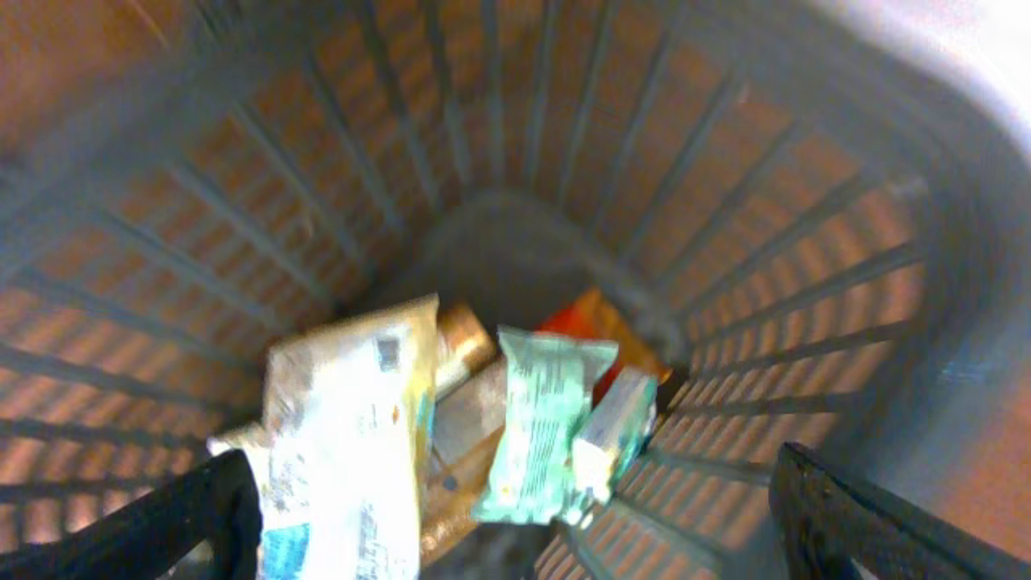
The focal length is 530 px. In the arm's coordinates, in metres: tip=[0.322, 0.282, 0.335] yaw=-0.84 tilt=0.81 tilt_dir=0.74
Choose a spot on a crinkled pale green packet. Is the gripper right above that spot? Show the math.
Crinkled pale green packet: at (538, 422)
Where the gripper would land: (519, 481)
Gap right in the picture: about 0.012 m
Gap up in the picture: about 0.035 m
Picture right, in the arm's axes = (cos(yaw), sin(yaw)) = (cos(-0.84), sin(-0.84)) = (0.667, -0.745)
Picture up, in the arm's axes = (-sin(yaw), cos(yaw)) = (0.745, 0.667)
Move = gap right * picture right + gap up * picture up = 0.012 * (0.667, -0.745) + 0.035 * (0.745, 0.667) = (0.034, 0.014) m
Goal = tip + move = (0.322, 0.282) + (0.034, 0.014) = (0.356, 0.296) m
Distance to move = sqrt(0.034^2 + 0.014^2) = 0.037 m
Lined up (within 0.02 m)? 0.037 >= 0.02, so no
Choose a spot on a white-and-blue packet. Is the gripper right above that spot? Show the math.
White-and-blue packet: at (347, 443)
Where the gripper would land: (519, 481)
Gap right in the picture: about -0.107 m
Gap up in the picture: about 0.021 m
Picture right, in the arm's axes = (cos(yaw), sin(yaw)) = (cos(-0.84), sin(-0.84)) = (0.667, -0.745)
Picture up, in the arm's axes = (-sin(yaw), cos(yaw)) = (0.745, 0.667)
Move = gap right * picture right + gap up * picture up = -0.107 * (0.667, -0.745) + 0.021 * (0.745, 0.667) = (-0.056, 0.094) m
Goal = tip + move = (0.322, 0.282) + (-0.056, 0.094) = (0.266, 0.376) m
Distance to move = sqrt((-0.056)^2 + 0.094^2) = 0.109 m
Lined up (within 0.02 m)? 0.109 >= 0.02, so no
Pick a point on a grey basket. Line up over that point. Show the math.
Grey basket: at (772, 242)
Where the gripper would land: (519, 481)
Gap right in the picture: about 0.134 m
Gap up in the picture: about 0.120 m
Picture right, in the arm's axes = (cos(yaw), sin(yaw)) = (cos(-0.84), sin(-0.84)) = (0.667, -0.745)
Picture up, in the arm's axes = (-sin(yaw), cos(yaw)) = (0.745, 0.667)
Move = gap right * picture right + gap up * picture up = 0.134 * (0.667, -0.745) + 0.120 * (0.745, 0.667) = (0.179, -0.020) m
Goal = tip + move = (0.322, 0.282) + (0.179, -0.020) = (0.501, 0.262) m
Distance to move = sqrt(0.179^2 + (-0.020)^2) = 0.180 m
Lined up to begin with (within 0.02 m)? 0.180 >= 0.02, so no
